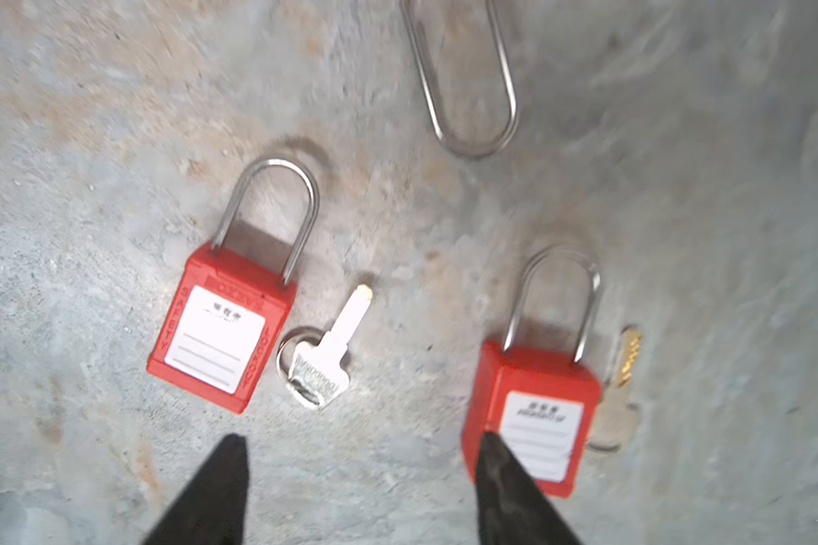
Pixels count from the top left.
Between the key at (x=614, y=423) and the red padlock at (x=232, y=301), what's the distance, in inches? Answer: 6.3
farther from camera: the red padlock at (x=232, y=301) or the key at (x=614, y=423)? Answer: key
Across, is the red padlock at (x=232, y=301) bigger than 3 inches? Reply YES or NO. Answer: NO.
